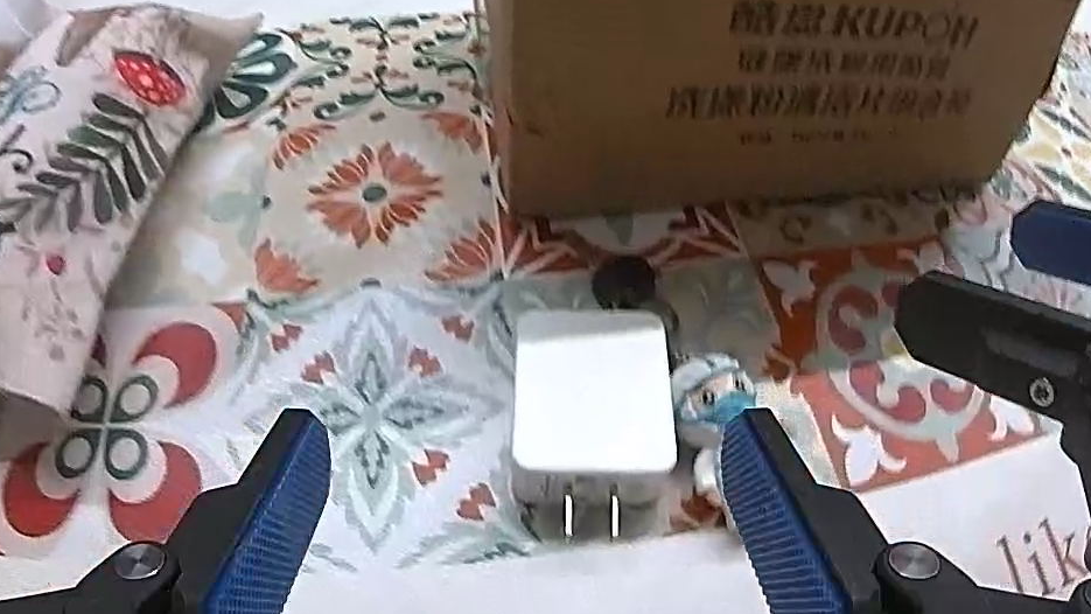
1. Estimate depth: the white charger block at x=594, y=420. Use centimeters. Tell me briefly.
About 18.8 centimetres.
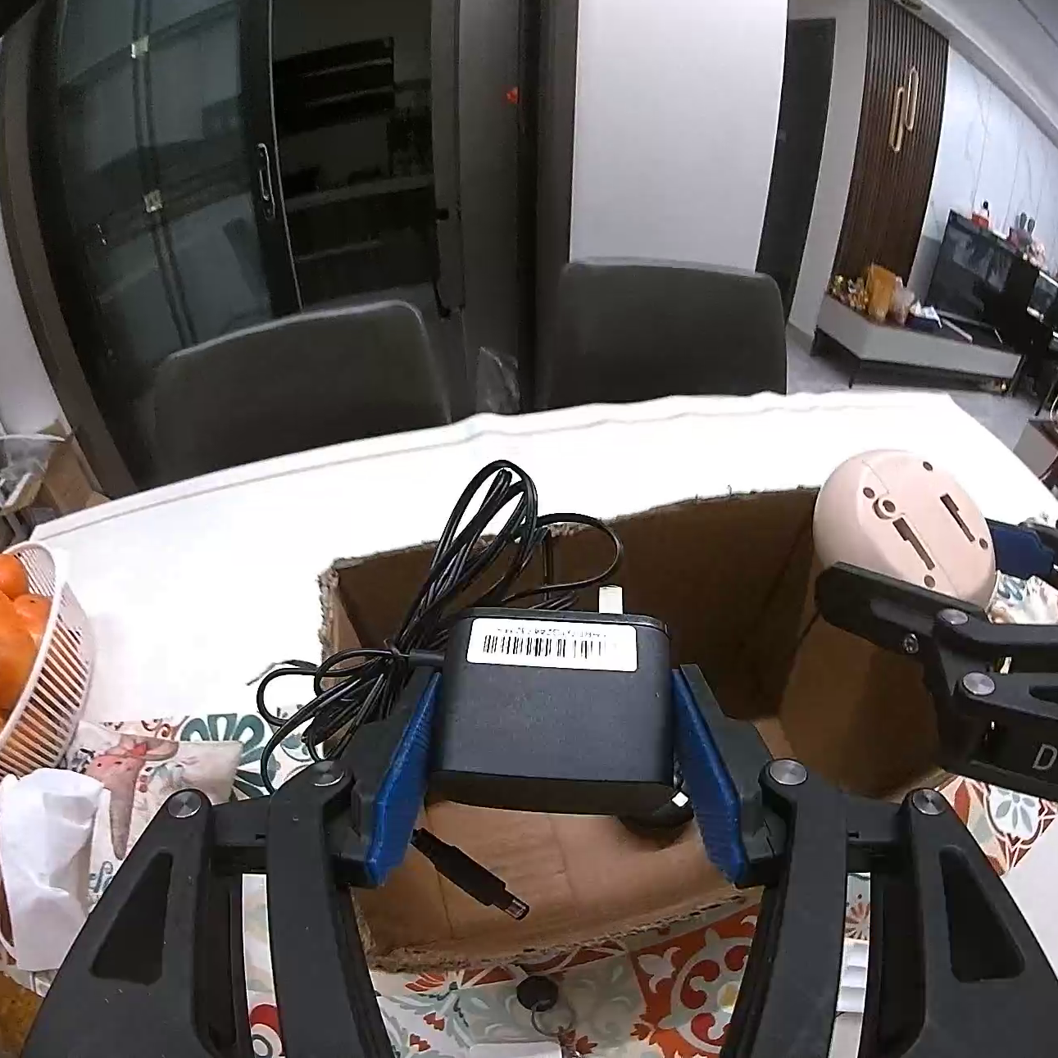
2. Estimate depth: the white barcode label at x=499, y=642. Use centimeters. Tell me briefly.
About 10.6 centimetres.
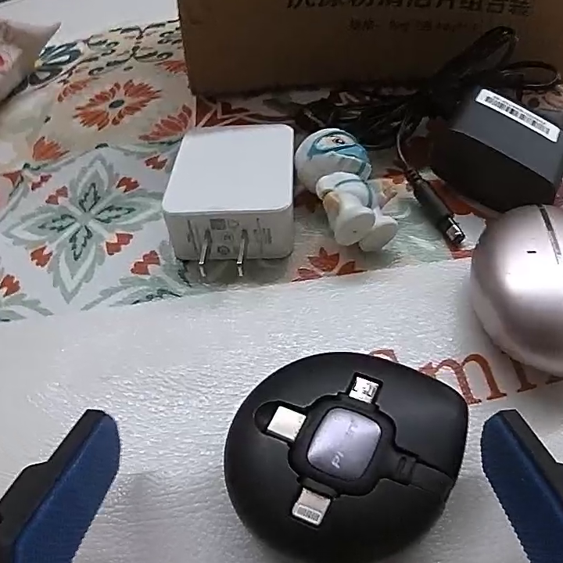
3. Estimate depth: the white plug adapter at x=233, y=176. Use centimeters. Tell me briefly.
About 16.2 centimetres.
